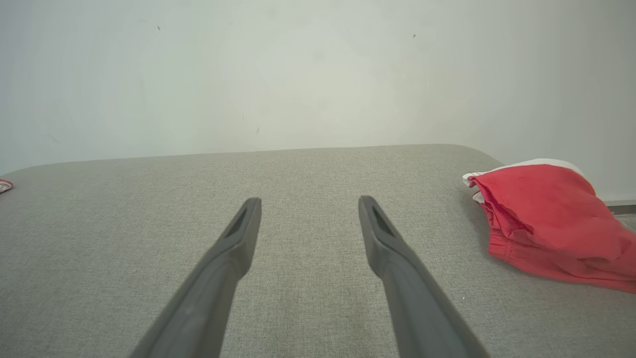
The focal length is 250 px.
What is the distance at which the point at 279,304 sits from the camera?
0.650 ft

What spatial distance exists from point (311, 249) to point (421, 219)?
0.427 ft

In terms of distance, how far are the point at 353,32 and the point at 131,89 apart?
54.3 cm

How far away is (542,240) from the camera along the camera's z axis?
18.4cm

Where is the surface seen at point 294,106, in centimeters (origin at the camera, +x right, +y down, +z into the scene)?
(-5.9, -22.4, 59.9)

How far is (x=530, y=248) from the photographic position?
20.0 centimetres

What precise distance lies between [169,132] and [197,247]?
0.516m

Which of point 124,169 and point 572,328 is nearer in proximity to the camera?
point 572,328

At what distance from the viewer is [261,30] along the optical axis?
52.0 centimetres

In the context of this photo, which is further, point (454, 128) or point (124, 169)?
point (454, 128)

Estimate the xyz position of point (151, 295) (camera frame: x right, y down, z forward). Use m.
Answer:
(-0.146, 0.086, 0.207)

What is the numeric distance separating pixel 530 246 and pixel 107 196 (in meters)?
0.498

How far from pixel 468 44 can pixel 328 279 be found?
616mm

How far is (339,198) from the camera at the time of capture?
30.8 centimetres

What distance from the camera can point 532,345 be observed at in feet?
0.548

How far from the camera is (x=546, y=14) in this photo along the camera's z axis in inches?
19.40

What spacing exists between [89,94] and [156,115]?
17.1 centimetres

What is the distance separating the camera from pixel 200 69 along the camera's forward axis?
55.7cm

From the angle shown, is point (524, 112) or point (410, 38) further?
point (524, 112)

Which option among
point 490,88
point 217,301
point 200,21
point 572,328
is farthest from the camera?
point 490,88

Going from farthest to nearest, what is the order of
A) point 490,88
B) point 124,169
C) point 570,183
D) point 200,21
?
point 490,88 → point 200,21 → point 124,169 → point 570,183

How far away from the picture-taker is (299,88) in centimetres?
57.8

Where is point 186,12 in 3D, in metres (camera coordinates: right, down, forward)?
(-0.283, -0.395, 0.503)
